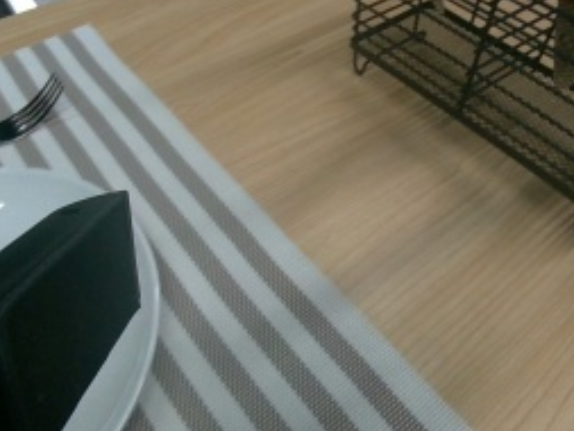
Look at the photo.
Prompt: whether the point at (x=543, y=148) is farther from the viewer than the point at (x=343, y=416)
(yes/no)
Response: Yes

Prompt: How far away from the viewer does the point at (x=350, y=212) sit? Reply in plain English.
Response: The point at (x=350, y=212) appears at a camera distance of 0.281 meters.

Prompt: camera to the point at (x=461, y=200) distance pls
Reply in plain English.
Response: The distance between the camera and the point at (x=461, y=200) comes out to 0.282 meters.

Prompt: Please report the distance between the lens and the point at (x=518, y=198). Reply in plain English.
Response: The point at (x=518, y=198) appears at a camera distance of 0.281 meters.

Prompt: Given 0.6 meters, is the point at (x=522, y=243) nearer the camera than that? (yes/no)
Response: Yes

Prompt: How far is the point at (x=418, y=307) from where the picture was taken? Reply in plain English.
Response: In camera coordinates, the point at (x=418, y=307) has a depth of 0.245 meters.

